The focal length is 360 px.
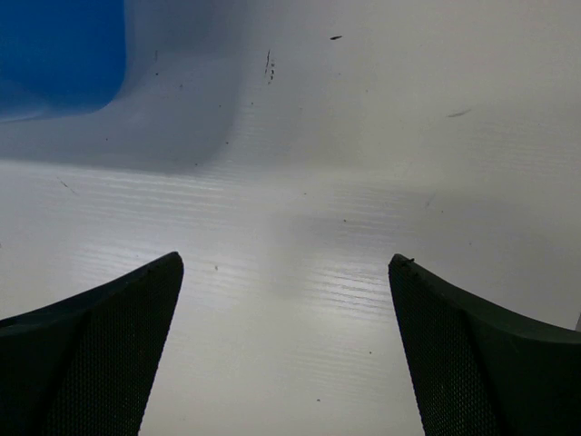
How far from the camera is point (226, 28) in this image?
214mm

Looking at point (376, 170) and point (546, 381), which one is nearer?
point (546, 381)

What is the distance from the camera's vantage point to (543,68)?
21.1 centimetres

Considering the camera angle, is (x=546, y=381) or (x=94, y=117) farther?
(x=94, y=117)

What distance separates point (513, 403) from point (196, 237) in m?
0.214

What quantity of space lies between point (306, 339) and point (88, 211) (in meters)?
0.180

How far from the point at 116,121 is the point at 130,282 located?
0.163 meters

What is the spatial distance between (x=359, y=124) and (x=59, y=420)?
0.201 m

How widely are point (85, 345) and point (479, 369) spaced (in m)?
0.089

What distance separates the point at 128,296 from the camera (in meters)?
0.103

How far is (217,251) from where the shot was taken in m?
0.249

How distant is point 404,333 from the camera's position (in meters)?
0.128

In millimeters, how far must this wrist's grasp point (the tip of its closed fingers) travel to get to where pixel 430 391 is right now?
72

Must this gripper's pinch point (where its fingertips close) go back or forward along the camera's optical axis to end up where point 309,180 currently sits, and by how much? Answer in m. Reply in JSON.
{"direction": "forward", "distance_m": 0.085}

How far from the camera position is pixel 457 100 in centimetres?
21.8

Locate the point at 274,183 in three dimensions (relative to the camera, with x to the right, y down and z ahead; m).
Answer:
(-0.016, -0.021, 0.235)

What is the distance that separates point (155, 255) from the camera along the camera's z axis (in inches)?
9.91

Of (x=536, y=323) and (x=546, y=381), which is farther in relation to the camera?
(x=536, y=323)

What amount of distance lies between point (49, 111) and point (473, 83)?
234 millimetres

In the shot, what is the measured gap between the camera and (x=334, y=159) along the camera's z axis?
230 mm

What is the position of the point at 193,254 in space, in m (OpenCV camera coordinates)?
(-0.074, 0.028, 0.250)

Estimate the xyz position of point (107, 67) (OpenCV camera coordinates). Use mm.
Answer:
(-104, -80, 191)

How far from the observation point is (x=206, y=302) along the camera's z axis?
0.259 m

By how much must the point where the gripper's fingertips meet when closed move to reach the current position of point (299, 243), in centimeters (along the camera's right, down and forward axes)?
(0.6, 0.0, 9.6)

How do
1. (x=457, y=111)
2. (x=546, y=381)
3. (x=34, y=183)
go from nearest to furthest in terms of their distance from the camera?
(x=546, y=381) < (x=457, y=111) < (x=34, y=183)

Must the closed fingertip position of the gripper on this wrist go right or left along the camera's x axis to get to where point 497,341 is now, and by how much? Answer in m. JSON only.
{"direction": "right", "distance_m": 0.044}

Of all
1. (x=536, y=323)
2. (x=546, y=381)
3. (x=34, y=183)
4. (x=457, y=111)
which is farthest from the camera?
(x=34, y=183)
